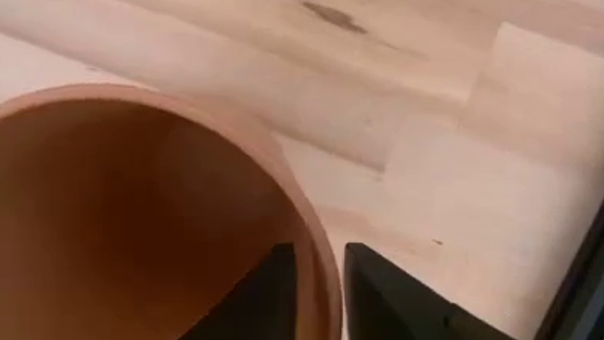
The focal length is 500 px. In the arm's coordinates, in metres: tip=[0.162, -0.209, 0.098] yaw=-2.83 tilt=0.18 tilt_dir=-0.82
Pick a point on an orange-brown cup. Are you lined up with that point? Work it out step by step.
Orange-brown cup: pixel (108, 197)
Spot straight below the gripper: (325, 174)
Offset right in the image ≈ -0.075 m
Offset up in the image ≈ -0.001 m
Image right, in the arm's axes = (cos(yaw), sin(yaw)) = (cos(-2.83), sin(-2.83)) = (-0.952, -0.307)
Image up, in the arm's axes = (-sin(yaw), cos(yaw)) = (0.307, -0.952)
Move = offset right × image right + offset up × image up = -0.075 × (-0.952, -0.307) + (-0.001) × (0.307, -0.952) = (0.071, 0.024) m
New position = tip + move = (0.162, -0.209) + (0.071, 0.024) = (0.233, -0.185) m
Length of the move = √(0.071² + 0.024²) = 0.075 m
Lined up (within 0.02 m)? 0.075 ≥ 0.02, so no
